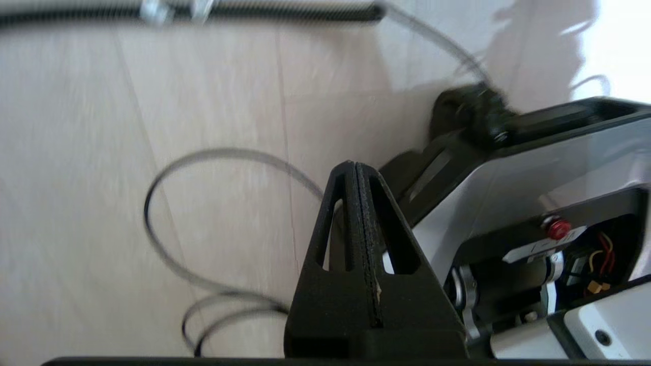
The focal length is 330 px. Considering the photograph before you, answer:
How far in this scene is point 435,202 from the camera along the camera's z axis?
34.8cm

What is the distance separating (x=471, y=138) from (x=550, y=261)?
0.920ft

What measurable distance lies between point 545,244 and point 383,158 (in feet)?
0.91

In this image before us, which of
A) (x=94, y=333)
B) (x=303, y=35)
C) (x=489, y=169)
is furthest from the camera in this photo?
(x=94, y=333)

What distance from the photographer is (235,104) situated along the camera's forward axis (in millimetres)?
489

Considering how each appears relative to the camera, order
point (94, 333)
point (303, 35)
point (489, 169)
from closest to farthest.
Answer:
point (489, 169)
point (303, 35)
point (94, 333)

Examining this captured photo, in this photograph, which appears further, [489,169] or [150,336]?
[150,336]

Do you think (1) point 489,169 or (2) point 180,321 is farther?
(2) point 180,321

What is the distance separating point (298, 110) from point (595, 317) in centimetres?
42.6

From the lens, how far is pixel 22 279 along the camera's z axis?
21.47 inches

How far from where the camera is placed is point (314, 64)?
19.14 inches

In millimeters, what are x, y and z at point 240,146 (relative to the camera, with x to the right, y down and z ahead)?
(-134, -65, 523)

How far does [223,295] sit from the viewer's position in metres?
0.66

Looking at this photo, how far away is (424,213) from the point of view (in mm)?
352

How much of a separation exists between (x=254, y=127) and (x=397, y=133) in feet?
0.80

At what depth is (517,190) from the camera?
0.36m

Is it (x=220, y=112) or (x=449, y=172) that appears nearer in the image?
(x=449, y=172)

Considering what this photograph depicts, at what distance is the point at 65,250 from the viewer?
539mm

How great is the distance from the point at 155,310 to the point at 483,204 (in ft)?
2.03

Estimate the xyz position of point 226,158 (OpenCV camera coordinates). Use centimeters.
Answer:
(-15.7, -4.7, 52.8)

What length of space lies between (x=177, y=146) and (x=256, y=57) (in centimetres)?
17.8

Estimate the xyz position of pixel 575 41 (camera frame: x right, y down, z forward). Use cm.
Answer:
(42.7, -24.9, 56.0)

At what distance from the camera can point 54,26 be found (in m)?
0.40
